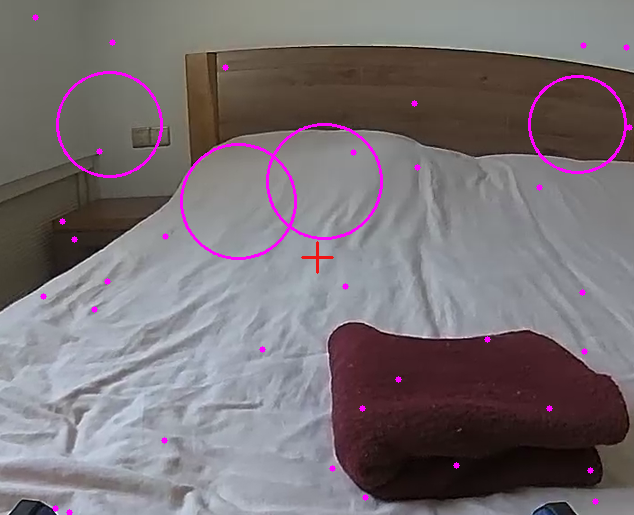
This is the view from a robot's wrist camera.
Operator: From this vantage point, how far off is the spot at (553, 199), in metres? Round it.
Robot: Approx. 1.49 m
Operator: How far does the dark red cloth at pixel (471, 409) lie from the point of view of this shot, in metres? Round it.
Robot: Approx. 0.44 m
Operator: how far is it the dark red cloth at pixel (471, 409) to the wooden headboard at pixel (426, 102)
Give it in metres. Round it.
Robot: Approx. 1.78 m
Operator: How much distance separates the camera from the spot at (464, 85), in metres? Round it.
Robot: Approx. 2.01 m
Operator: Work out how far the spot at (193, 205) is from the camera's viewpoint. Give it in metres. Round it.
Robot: Approx. 1.50 m
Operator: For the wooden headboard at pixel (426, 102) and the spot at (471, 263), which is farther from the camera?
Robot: The wooden headboard at pixel (426, 102)
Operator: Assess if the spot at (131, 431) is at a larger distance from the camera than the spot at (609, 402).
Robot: Yes
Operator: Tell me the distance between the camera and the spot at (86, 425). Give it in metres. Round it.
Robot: Approx. 0.54 m
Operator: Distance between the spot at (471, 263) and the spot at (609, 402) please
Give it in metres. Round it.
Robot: Approx. 0.63 m
